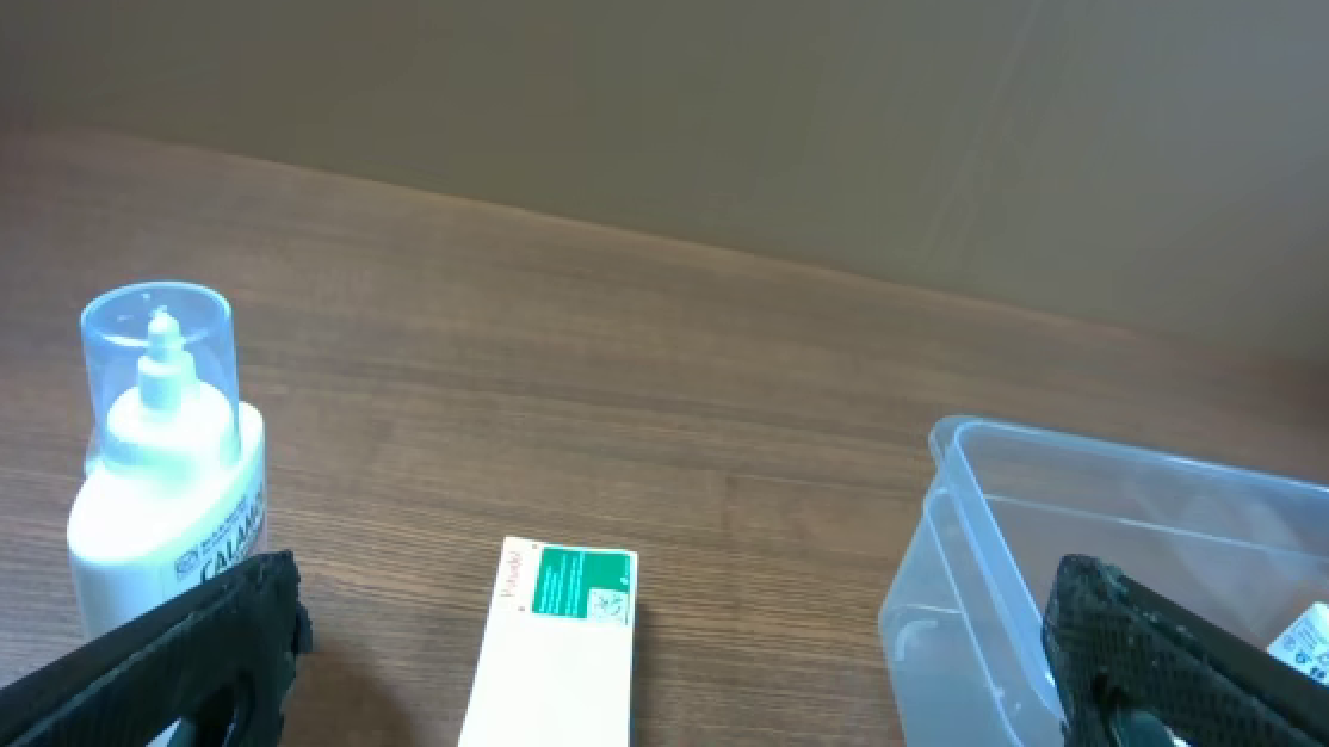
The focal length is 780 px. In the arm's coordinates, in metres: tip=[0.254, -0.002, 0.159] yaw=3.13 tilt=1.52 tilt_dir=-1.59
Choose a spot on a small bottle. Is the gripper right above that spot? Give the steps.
Small bottle: at (165, 521)
Spot straight below the gripper: below the picture
Gap right in the picture ≈ -0.107 m
Gap up in the picture ≈ 0.070 m
Picture right, in the arm's axes = (cos(yaw), sin(yaw)) = (cos(3.13), sin(3.13)) = (-1.000, 0.012)
Picture up, in the arm's axes = (-sin(yaw), cos(yaw)) = (-0.012, -1.000)
Move = gap right × picture right + gap up × picture up = -0.107 × (-1.000, 0.012) + 0.070 × (-0.012, -1.000) = (0.106, -0.071) m
Goal = tip + move = (0.254, -0.002) + (0.106, -0.071) = (0.360, -0.073) m
Distance to move = √(0.106² + (-0.071)²) = 0.128 m
Lined up (within 0.02 m)? 0.128 ≥ 0.02, so no
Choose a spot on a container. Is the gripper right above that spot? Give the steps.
Container: at (1253, 545)
Spot straight below the gripper: below the picture
Gap right in the picture ≈ 0.269 m
Gap up in the picture ≈ 0.167 m
Picture right, in the arm's axes = (cos(yaw), sin(yaw)) = (cos(3.13), sin(3.13)) = (-1.000, 0.012)
Picture up, in the arm's axes = (-sin(yaw), cos(yaw)) = (-0.012, -1.000)
Move = gap right × picture right + gap up × picture up = 0.269 × (-1.000, 0.012) + 0.167 × (-0.012, -1.000) = (-0.271, -0.164) m
Goal = tip + move = (0.254, -0.002) + (-0.271, -0.164) = (-0.017, -0.166) m
Distance to move = √((-0.271)² + (-0.164)²) = 0.317 m
Lined up (within 0.02 m)? 0.317 ≥ 0.02, so no
